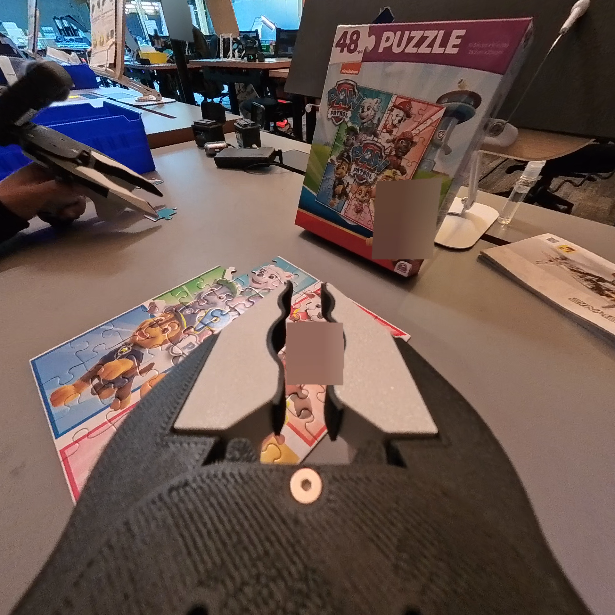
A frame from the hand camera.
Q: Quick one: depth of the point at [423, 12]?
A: 27.2 cm
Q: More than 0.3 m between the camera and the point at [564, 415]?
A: No
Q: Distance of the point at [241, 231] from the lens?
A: 38.8 cm
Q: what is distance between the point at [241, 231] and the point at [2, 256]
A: 31.6 cm
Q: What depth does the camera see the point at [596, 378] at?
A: 21.7 cm
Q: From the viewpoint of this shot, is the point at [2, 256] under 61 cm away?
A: Yes
